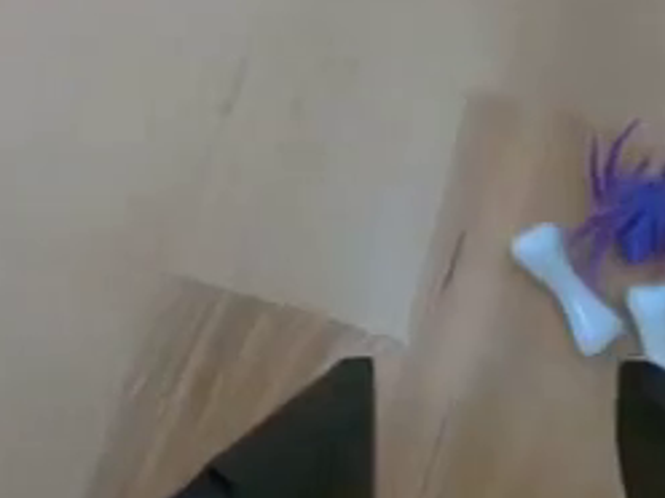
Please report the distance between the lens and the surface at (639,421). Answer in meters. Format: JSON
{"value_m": 0.091}
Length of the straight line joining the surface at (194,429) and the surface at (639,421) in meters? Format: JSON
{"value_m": 0.081}
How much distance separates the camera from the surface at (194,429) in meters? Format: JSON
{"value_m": 0.148}
